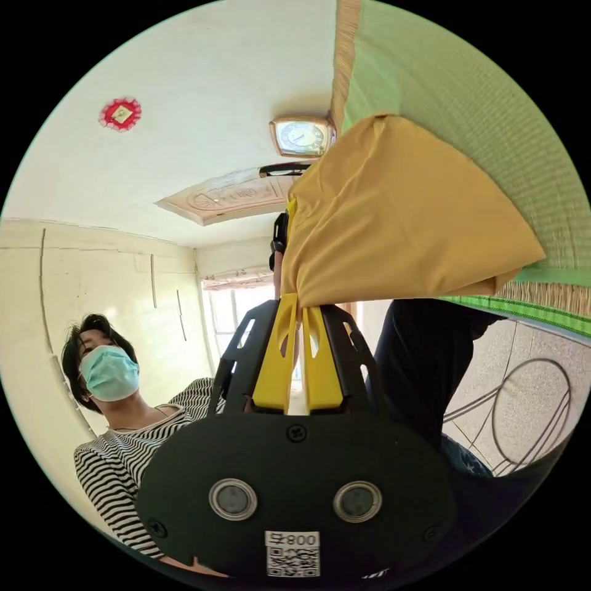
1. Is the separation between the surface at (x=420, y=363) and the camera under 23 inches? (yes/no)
Yes
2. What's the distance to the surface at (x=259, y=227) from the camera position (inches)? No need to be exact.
Around 111 inches
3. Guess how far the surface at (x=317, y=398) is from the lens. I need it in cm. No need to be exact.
Around 6 centimeters
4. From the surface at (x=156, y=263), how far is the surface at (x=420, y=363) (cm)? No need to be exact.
Around 352 centimeters
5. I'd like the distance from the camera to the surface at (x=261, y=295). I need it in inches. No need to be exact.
Around 140 inches
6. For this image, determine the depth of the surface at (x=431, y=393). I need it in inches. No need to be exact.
Around 9 inches
